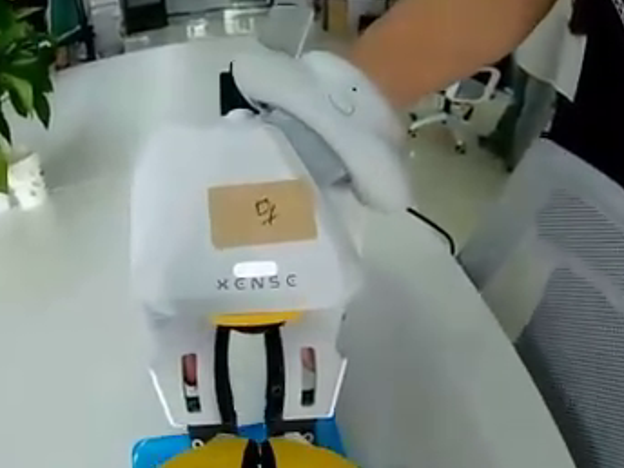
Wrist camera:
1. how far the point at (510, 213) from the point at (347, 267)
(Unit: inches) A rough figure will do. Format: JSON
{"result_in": 13}
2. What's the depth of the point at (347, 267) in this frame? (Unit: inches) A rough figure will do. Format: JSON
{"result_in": 4}
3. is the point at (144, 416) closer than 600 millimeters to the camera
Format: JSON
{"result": true}
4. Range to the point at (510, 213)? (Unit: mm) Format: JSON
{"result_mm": 363}
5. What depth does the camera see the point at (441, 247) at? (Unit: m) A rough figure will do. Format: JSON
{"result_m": 0.42}
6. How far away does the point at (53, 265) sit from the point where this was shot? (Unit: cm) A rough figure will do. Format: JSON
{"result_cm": 37}
